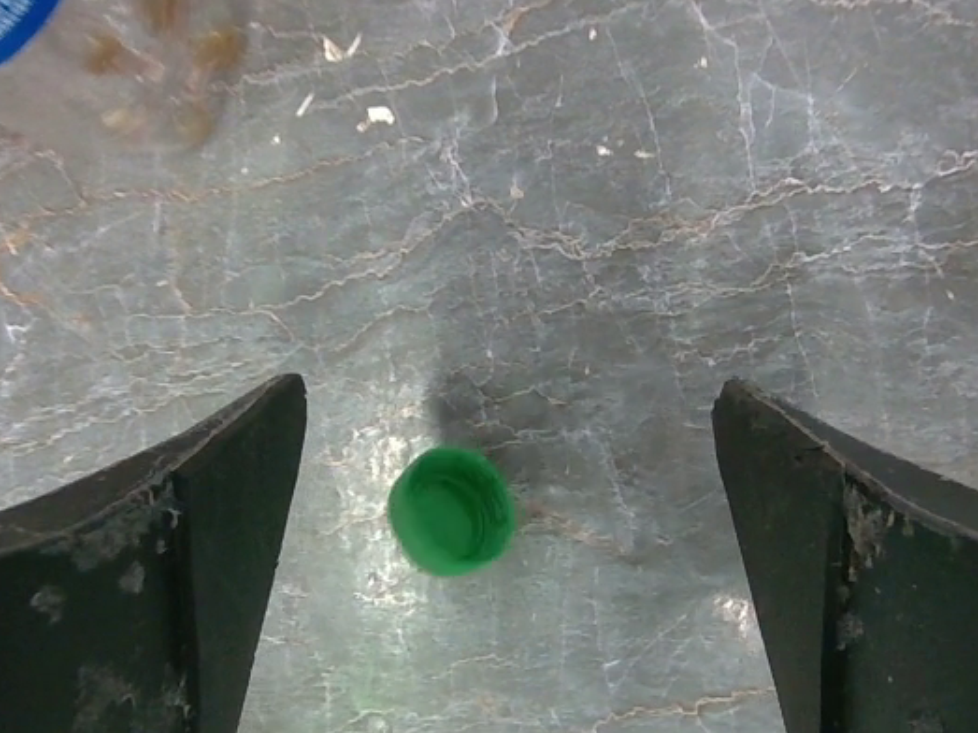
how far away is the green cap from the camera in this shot 18 centimetres.
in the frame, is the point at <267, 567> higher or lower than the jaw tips Lower.
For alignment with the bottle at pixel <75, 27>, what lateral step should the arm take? Left: 9 centimetres.
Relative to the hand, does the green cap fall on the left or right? Left.
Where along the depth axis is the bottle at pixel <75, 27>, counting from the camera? 16 centimetres.
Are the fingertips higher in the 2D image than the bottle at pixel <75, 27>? No.
